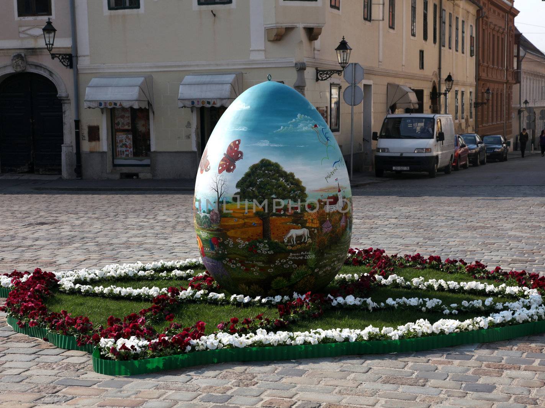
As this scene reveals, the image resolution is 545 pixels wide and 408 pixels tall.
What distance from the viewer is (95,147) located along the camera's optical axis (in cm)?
2523

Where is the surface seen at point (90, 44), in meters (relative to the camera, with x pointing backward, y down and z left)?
(-25.06, -5.09, 5.79)

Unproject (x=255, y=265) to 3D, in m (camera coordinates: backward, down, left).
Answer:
(-6.93, 0.54, 0.15)

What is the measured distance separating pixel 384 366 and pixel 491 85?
57746 mm

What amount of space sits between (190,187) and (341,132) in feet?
25.0

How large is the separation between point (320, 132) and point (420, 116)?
20282mm

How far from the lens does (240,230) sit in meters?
6.90

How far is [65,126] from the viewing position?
997 inches

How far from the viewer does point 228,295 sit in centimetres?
736

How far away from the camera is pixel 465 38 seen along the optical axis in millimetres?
50762

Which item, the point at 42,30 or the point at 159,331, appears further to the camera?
the point at 42,30

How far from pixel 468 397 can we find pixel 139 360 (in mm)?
2252

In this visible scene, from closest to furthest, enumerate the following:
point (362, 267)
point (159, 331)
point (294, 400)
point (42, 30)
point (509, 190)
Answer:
point (294, 400), point (159, 331), point (362, 267), point (509, 190), point (42, 30)

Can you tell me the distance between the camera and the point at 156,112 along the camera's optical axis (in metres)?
24.8

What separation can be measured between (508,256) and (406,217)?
15.3 feet

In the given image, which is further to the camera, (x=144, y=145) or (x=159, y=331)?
(x=144, y=145)

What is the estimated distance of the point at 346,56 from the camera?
929 inches

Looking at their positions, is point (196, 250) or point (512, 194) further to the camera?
point (512, 194)

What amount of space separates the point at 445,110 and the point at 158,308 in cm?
3877

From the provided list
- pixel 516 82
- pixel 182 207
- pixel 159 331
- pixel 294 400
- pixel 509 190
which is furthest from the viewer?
pixel 516 82

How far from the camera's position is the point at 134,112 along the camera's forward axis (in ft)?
82.5

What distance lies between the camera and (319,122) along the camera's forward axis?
7381 millimetres

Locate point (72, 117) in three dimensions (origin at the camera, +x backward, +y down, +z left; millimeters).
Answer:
(-25277, -2787, 6398)
